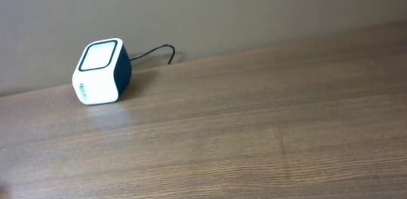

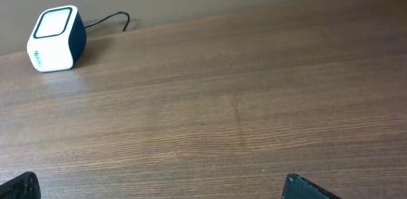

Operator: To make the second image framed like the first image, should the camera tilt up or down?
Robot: up
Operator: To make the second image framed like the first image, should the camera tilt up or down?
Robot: up
